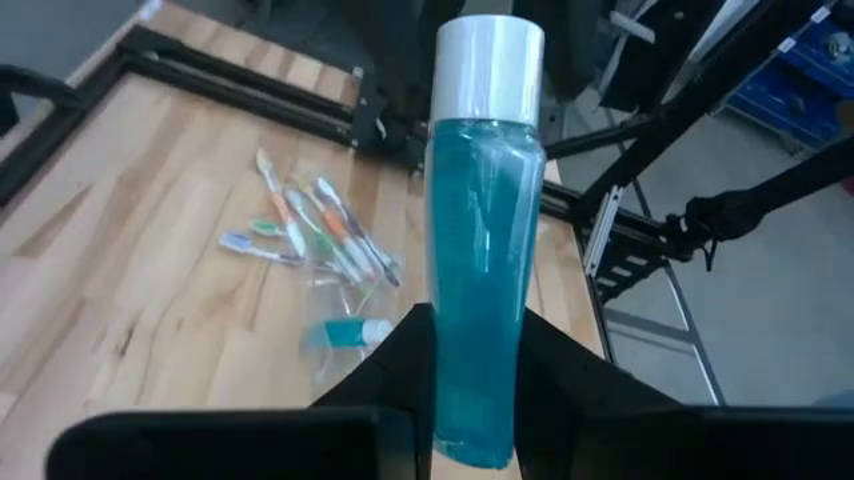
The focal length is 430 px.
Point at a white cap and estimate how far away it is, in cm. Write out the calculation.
Location: (490, 60)
Edge pixels: (435, 67), (541, 75)
Size in pixels = √((541 − 435)² + (75 − 67)²) = 106 px
Physical size ≈ 2.1 cm
Distance = focal length × physical size / size in pixels = 430 × 2.1 / 106 = 8.5 cm
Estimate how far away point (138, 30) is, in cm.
58.3
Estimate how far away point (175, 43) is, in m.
0.599
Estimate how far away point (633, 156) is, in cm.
66.5
